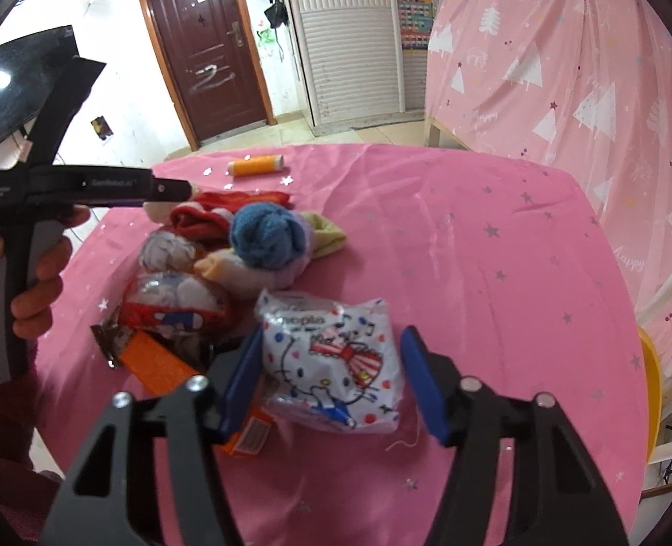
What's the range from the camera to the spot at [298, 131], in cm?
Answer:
210.2 cm
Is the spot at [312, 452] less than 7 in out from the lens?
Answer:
Yes
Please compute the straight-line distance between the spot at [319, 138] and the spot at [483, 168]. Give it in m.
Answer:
1.994 m
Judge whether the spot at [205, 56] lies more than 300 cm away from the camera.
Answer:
No
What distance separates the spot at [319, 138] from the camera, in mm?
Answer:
1948 mm
